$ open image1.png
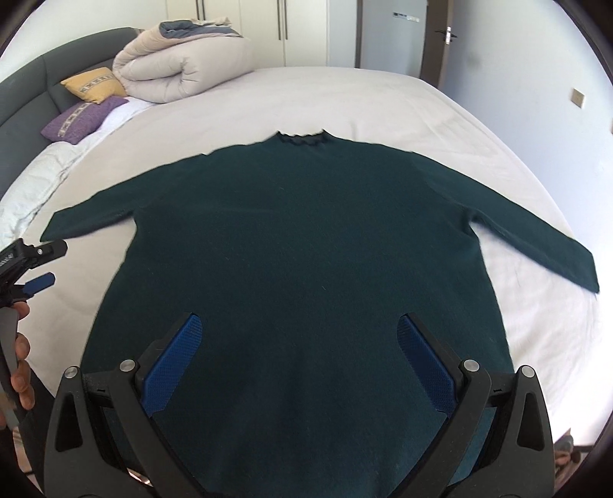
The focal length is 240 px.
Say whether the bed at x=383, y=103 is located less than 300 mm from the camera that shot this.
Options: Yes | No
No

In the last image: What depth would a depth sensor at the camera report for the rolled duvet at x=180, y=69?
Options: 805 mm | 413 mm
805 mm

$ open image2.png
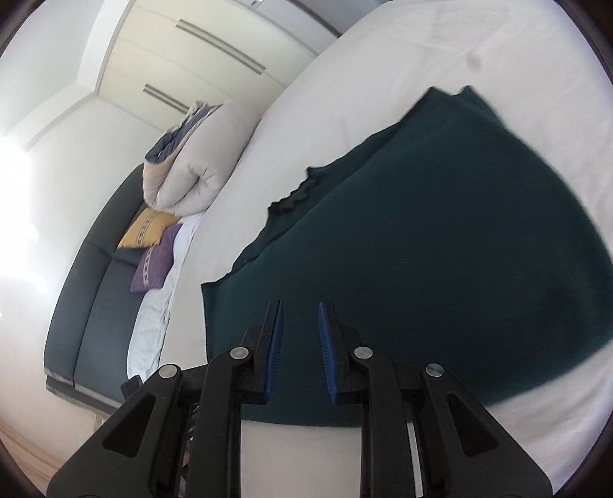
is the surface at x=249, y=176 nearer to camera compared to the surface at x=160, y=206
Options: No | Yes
Yes

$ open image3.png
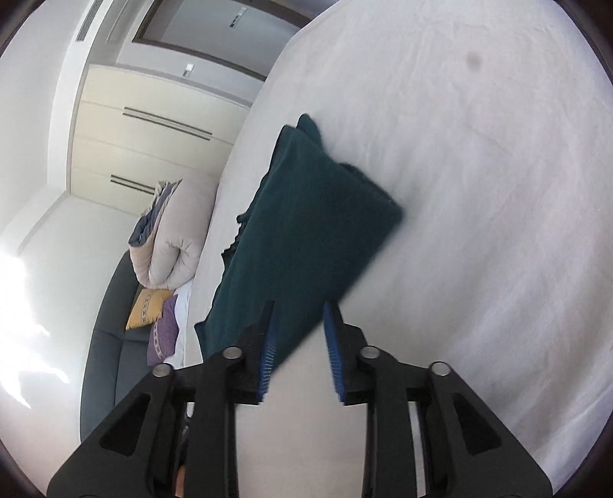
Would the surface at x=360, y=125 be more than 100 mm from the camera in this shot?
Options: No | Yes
Yes

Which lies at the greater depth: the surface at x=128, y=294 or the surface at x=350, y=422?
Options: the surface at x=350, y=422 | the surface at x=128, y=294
the surface at x=128, y=294

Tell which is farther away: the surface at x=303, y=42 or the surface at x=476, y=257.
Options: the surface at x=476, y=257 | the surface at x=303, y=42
the surface at x=303, y=42

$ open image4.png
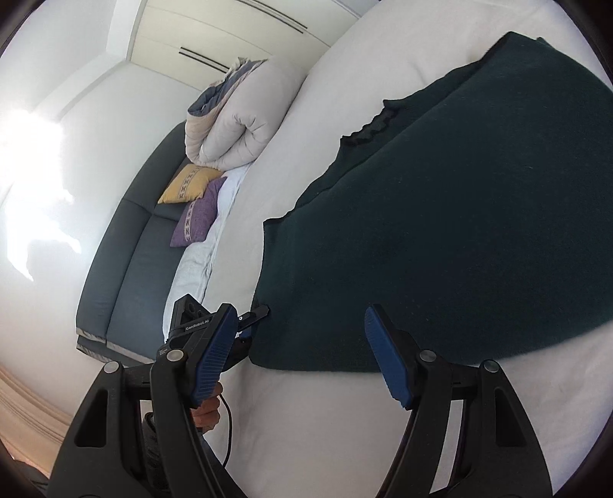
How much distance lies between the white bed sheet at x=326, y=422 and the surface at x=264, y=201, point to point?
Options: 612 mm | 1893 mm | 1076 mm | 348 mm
612 mm

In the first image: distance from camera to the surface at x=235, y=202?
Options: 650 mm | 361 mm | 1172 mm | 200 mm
361 mm

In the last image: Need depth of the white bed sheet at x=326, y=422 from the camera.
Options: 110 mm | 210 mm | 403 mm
210 mm

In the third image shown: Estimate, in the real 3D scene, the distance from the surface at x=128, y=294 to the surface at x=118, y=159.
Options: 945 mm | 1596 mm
1596 mm

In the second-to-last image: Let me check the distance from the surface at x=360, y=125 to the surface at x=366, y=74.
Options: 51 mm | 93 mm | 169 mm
93 mm

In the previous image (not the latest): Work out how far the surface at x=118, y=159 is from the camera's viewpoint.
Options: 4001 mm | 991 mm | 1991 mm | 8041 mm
1991 mm

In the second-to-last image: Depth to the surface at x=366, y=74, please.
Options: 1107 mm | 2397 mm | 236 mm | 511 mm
236 mm

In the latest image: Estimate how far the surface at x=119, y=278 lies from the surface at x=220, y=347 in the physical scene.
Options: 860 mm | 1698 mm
1698 mm

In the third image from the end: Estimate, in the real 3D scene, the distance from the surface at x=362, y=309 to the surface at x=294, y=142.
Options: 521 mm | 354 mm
521 mm

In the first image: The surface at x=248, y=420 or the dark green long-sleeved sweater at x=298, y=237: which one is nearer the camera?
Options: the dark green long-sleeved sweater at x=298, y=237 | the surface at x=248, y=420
the surface at x=248, y=420

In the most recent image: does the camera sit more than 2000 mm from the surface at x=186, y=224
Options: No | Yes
No

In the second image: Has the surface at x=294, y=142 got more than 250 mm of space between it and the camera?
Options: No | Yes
Yes

